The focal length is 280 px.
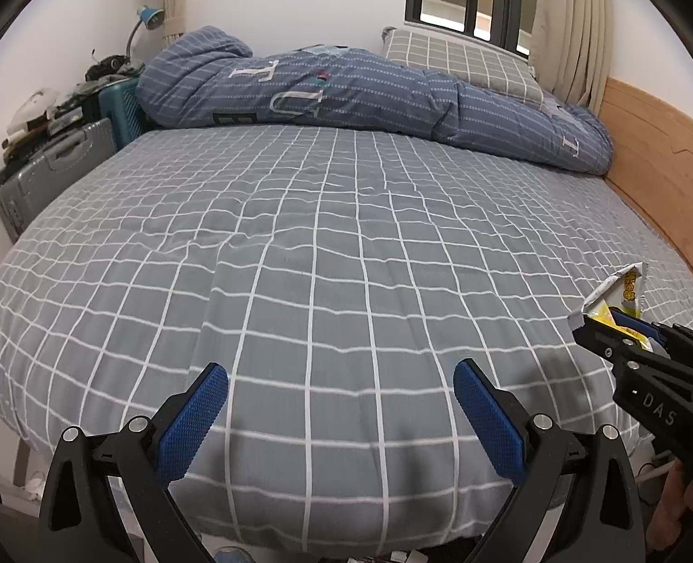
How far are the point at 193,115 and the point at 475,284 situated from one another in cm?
94.1

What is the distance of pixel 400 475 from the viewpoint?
13.8 cm

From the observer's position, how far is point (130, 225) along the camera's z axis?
299mm

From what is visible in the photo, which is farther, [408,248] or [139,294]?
[408,248]

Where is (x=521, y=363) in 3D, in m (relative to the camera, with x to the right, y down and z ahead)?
(0.147, 0.067, 0.194)

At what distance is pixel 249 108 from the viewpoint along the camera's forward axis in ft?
2.264

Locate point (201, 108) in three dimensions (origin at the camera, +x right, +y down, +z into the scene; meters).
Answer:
(-0.459, -0.560, 0.686)

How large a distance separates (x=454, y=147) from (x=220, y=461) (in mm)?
887

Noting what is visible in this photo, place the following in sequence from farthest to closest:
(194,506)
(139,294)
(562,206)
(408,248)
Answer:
(562,206)
(408,248)
(139,294)
(194,506)

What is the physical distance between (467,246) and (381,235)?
0.350 feet

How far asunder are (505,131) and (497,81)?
0.239 meters

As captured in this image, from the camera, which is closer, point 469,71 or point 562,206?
point 562,206

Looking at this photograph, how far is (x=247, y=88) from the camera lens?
650mm

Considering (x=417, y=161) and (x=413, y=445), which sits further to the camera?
(x=417, y=161)

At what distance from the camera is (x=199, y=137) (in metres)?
0.651

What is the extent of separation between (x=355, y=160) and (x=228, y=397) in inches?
19.29

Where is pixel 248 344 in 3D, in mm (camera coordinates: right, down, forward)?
(-69, 44, 188)

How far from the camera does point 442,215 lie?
0.368m

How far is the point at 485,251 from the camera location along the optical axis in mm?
314

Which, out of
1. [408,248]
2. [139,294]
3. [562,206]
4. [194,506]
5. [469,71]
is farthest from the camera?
[469,71]

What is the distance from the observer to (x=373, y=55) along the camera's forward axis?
2.120ft

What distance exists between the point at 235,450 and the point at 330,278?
0.547 feet

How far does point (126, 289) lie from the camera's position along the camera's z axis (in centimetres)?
21.2
